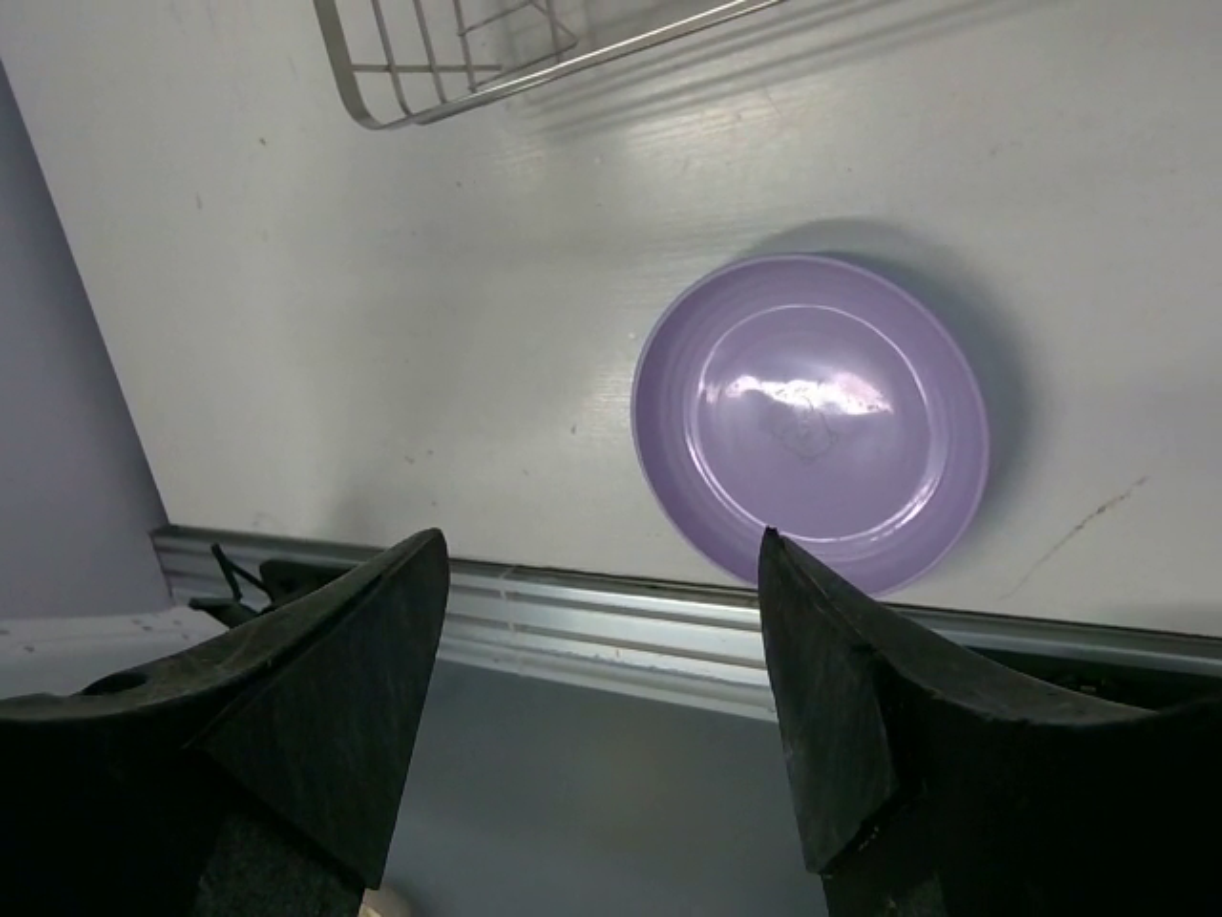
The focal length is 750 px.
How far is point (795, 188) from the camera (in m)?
0.400
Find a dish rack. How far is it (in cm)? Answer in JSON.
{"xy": [440, 58], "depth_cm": 47.3}
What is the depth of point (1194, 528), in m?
0.365
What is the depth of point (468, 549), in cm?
61.2
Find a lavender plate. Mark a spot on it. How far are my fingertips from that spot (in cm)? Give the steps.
Where the fingertips would meet: pixel (599, 548), depth: about 14.9 cm
Lavender plate: pixel (808, 405), depth: about 43.2 cm
Forward = object depth - fingertip depth = 43.2 - 14.9 = 28.3 cm
Right of the fingertips: about 11.0 cm
Down from the fingertips: about -4.7 cm
Straight-line distance = sqrt(forward^2 + right^2 + down^2) = sqrt(28.3^2 + 11.0^2 + (-4.7)^2) = 30.7 cm
